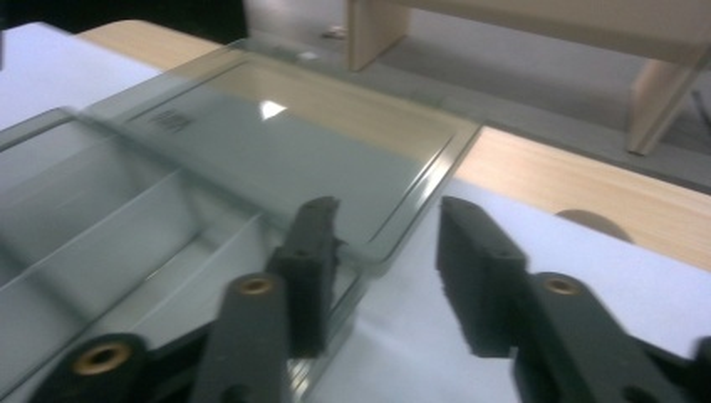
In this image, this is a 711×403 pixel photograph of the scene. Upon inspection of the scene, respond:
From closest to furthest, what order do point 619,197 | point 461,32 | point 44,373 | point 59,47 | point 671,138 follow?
point 44,373 → point 619,197 → point 59,47 → point 671,138 → point 461,32

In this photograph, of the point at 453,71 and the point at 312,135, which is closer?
the point at 312,135

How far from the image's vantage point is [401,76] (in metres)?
1.71

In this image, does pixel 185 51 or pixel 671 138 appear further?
pixel 671 138

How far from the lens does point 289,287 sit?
74mm

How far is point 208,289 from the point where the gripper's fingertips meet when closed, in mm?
68

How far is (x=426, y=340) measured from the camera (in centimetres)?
15.5

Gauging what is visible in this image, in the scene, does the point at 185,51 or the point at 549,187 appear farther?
the point at 185,51

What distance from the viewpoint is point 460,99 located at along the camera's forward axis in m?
1.58

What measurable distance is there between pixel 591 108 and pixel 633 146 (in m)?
0.30

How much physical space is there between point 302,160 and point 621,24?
1.38 metres

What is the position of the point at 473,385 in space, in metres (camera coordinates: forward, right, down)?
(0.143, 0.047, 0.072)

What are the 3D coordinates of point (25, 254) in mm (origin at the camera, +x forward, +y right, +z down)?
(167, -152, 24)

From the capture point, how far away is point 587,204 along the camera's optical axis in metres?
0.24

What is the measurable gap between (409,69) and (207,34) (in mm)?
925

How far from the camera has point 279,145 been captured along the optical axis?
0.24 m

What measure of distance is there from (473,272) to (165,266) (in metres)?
0.15

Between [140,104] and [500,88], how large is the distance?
1.69 m

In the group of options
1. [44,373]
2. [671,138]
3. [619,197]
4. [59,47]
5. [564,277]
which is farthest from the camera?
[671,138]

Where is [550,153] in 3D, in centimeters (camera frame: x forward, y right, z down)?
(27.6, 15.0, -3.8)

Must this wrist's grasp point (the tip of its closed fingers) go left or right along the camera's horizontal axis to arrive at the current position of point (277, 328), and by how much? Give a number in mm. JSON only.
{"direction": "left", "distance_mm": 21}

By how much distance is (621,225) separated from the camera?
22.7 cm

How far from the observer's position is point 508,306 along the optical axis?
0.07 m

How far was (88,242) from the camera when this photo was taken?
138mm

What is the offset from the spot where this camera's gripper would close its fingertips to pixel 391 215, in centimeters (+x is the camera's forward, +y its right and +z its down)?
(8.9, 1.1, -0.1)

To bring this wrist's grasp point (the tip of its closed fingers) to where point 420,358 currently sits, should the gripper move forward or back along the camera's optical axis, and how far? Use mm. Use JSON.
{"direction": "forward", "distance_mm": 37}
